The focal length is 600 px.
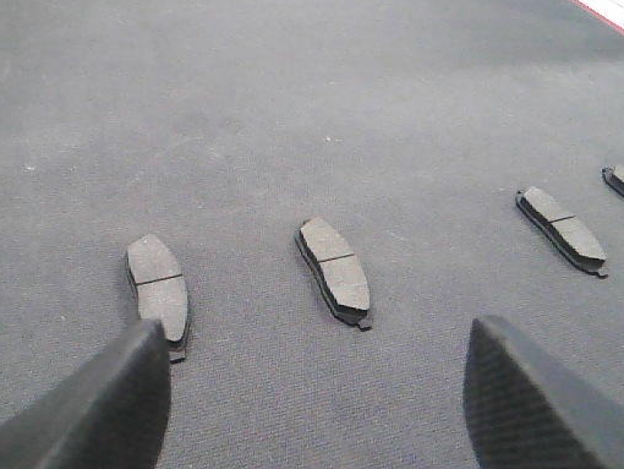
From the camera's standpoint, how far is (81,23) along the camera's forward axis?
2.403ft

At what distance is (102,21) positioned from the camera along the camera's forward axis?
0.75 metres

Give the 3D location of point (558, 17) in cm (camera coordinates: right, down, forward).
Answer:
(41.0, -36.1, 99.2)

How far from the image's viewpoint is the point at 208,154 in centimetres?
57.1

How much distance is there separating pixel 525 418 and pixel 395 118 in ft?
1.97

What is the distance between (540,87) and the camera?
2.572 feet

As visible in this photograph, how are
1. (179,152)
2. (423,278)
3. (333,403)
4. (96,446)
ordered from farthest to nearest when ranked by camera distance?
(179,152), (423,278), (333,403), (96,446)

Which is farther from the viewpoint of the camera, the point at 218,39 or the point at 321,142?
the point at 218,39

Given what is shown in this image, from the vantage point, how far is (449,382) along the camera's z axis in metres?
0.42

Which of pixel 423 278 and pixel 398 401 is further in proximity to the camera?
pixel 423 278

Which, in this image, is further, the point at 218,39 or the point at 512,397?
the point at 218,39

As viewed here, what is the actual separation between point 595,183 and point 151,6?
0.59 meters

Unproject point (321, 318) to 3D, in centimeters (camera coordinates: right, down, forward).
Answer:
(0.6, 6.2, 44.3)

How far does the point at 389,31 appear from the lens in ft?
2.80

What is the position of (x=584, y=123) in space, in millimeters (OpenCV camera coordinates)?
(329, -135, 726)

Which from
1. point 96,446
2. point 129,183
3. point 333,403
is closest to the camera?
point 96,446

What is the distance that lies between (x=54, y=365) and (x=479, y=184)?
41.1cm

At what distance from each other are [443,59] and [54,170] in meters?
0.52

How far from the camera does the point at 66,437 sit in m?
0.08

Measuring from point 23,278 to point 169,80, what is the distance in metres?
0.31

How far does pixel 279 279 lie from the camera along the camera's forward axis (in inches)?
18.36

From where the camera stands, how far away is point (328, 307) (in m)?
0.45

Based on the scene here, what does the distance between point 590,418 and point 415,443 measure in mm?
317
